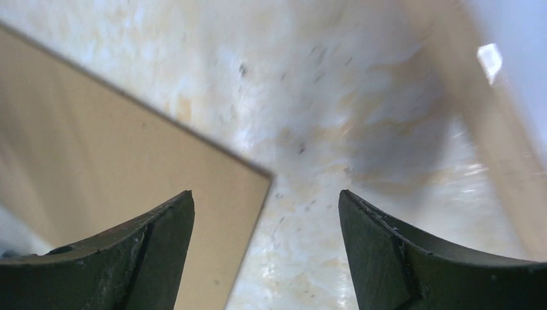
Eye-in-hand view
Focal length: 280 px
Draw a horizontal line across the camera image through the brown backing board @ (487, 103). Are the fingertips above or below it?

below

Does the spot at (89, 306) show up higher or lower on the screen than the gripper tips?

lower

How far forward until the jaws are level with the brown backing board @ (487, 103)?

1 centimeter

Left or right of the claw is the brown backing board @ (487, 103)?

right

